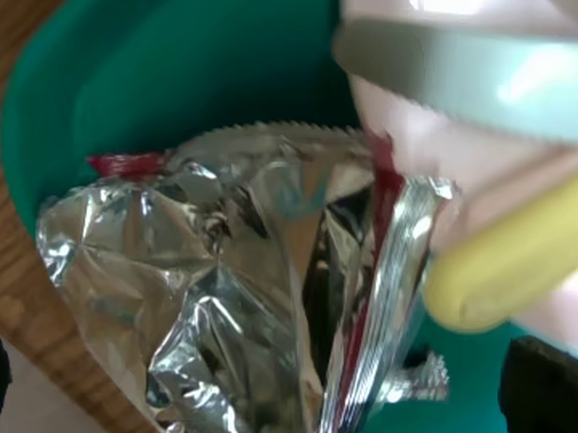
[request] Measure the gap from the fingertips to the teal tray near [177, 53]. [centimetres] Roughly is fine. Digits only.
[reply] 8
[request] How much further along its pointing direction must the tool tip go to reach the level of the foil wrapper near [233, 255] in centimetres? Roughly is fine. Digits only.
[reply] 3
